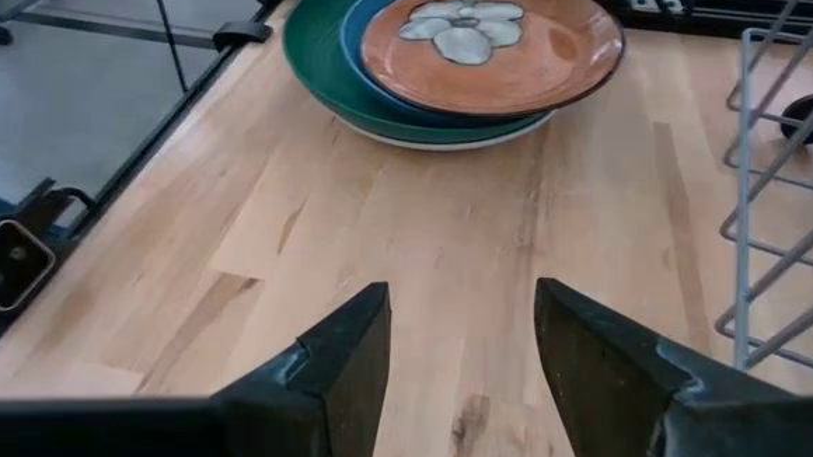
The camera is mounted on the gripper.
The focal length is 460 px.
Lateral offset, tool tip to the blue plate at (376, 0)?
5.2 cm left

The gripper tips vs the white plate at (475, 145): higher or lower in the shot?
Lower

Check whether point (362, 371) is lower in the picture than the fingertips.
Yes

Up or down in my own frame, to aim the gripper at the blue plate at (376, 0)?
Up

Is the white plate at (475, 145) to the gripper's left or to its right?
Right

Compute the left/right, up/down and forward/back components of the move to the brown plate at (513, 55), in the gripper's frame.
6.3 cm right, 5.9 cm up, 29.4 cm forward

